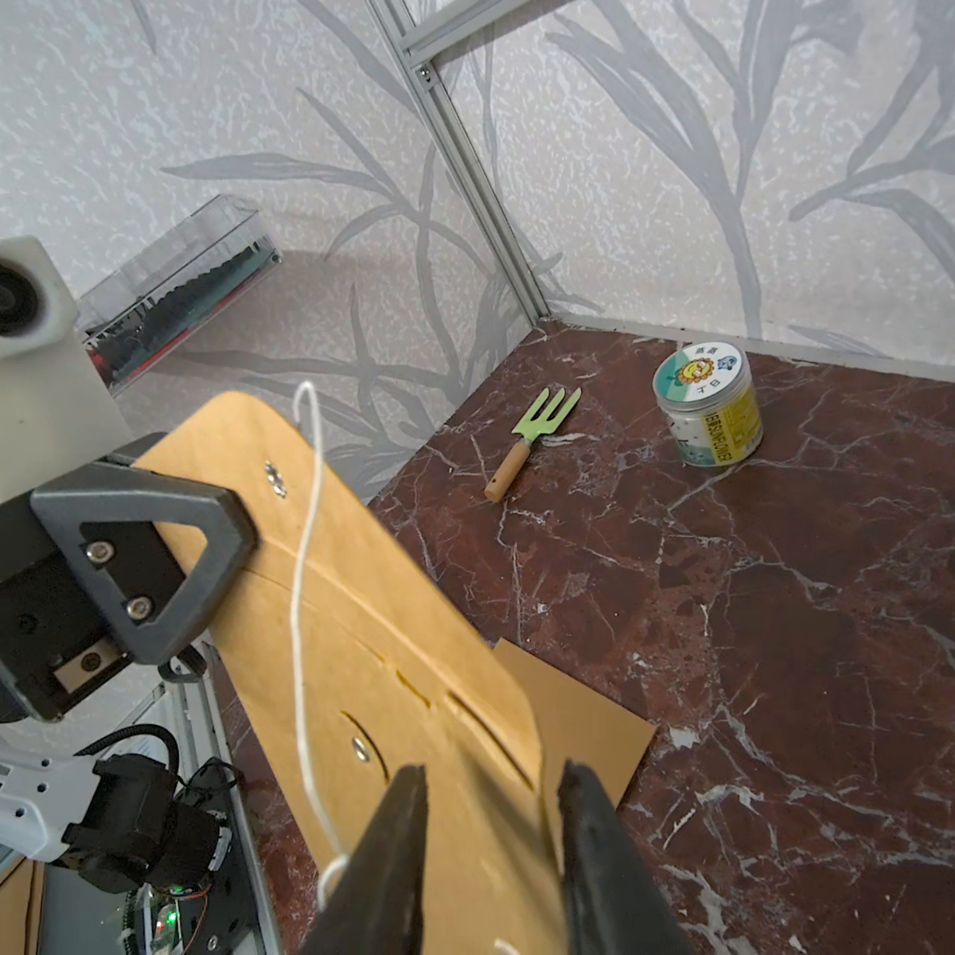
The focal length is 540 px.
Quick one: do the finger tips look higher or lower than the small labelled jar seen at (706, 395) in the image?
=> lower
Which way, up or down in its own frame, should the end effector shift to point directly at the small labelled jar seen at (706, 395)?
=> down
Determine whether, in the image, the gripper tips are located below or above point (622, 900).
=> above
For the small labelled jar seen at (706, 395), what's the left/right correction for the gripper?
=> right 18.8 centimetres
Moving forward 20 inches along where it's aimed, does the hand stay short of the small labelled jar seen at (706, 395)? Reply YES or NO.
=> NO
